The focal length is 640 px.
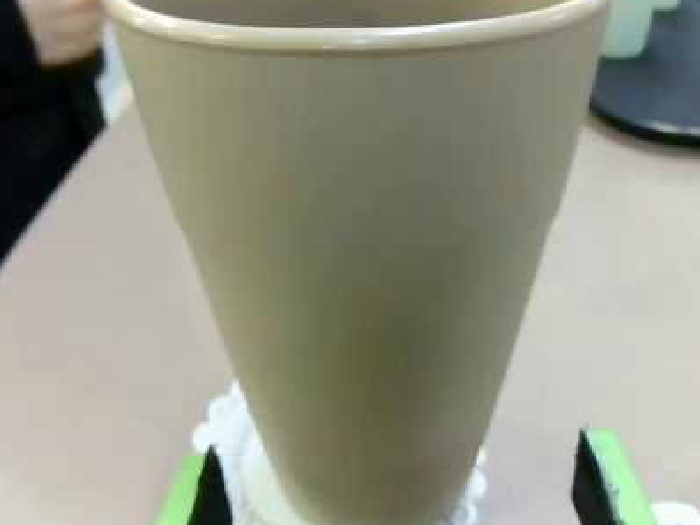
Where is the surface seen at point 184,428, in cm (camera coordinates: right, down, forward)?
(-5.7, 5.8, 21.6)

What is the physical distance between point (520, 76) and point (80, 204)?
11.52 inches

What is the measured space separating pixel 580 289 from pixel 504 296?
6.48 inches

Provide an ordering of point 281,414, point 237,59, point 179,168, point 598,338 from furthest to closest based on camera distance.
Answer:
point 598,338 > point 281,414 > point 179,168 > point 237,59

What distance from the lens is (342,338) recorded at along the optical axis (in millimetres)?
105

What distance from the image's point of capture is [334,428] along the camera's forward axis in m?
0.128

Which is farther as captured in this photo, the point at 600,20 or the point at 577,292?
the point at 577,292

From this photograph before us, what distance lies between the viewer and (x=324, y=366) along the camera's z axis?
11.2 cm

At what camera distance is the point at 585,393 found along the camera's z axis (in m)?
0.221

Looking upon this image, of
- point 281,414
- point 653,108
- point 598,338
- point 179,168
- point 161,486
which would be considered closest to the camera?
point 179,168

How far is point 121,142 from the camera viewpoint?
365mm

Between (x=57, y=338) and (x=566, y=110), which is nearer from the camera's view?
(x=566, y=110)

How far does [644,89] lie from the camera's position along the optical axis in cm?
39.6

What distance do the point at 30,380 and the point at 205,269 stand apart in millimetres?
163

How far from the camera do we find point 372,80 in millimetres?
71

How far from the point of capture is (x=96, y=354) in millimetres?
242

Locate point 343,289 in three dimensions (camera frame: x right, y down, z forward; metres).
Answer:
(-0.001, 0.004, 0.096)

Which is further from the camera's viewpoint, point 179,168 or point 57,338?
point 57,338

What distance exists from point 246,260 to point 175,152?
2.0 cm

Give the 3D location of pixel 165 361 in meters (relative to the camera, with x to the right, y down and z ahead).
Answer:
(-0.070, 0.038, 0.239)

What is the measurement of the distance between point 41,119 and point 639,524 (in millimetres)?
519

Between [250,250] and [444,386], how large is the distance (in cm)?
4.8

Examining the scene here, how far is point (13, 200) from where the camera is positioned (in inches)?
19.33
